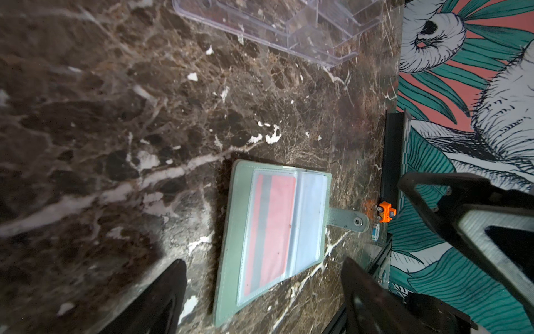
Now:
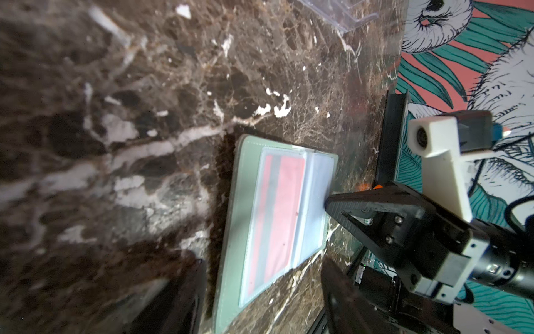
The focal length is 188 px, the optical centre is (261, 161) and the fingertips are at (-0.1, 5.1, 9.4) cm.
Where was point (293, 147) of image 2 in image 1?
[284, 168]
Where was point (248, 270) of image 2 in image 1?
[244, 273]
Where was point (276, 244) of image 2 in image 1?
[271, 253]
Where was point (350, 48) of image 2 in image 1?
[338, 79]
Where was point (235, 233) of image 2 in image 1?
[231, 240]
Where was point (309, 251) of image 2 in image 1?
[306, 262]
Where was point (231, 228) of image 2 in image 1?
[228, 235]
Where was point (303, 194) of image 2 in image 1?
[296, 208]
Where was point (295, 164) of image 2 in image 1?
[285, 182]
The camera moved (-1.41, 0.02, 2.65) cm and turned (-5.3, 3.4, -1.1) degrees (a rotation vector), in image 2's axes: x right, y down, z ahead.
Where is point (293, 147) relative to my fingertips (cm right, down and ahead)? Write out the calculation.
Same point in image 1: (284, 168)
Lens distortion: small
With the camera's turn undone = (284, 168) rotated by (5.3, -3.4, 1.1) degrees = (273, 151)
Disparity in x = 273 − 293 = -20 px
Pixels from centre = 273 − 261 = 12 px
Depth = (focal length × move right − pixels from centre × move ahead) ÷ disparity = (188 × (-1.41) − 12 × 2.65) ÷ (-20) = (-265.08 − 31.8) ÷ (-20) = -296.88 ÷ (-20) = 14.8 cm
Right of the camera = (x − centre x) × depth ÷ focal length = (293 − 261) × 14.8 ÷ 188 = 2.5 cm
Down from the camera = (y − centre y) × depth ÷ focal length = (147 − 161) × 14.8 ÷ 188 = -1.1 cm
From the fingertips = (right, down, depth) − fingertips = (2.5, -1.1, 14.8) − (-0.1, 5.1, 9.4) = (2.6, -6.2, 5.4) cm
Between the fingers? no
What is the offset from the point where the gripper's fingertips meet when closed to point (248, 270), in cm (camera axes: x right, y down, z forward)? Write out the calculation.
Same point in image 1: (244, 273)
Lens distortion: small
With the camera's turn undone = (244, 273) rotated by (5.3, -3.4, 1.1) degrees = (232, 251)
Disparity in y = 251 − 270 = -19 px
Pixels from centre = 251 − 161 = 90 px
Depth = (focal length × move down − pixels from centre × move ahead) ÷ disparity = (188 × 0.02 − 90 × 2.65) ÷ (-19) = (3.76 − 238.5) ÷ (-19) = -234.74 ÷ (-19) = 12.4 cm
Right of the camera ≈ -0.9 cm
Down from the camera ≈ 6.8 cm
From the fingertips = (right, down, depth) − fingertips = (-0.9, 6.8, 12.4) − (-0.1, 5.1, 9.4) = (-0.8, 1.7, 3.0) cm
Between the fingers? no
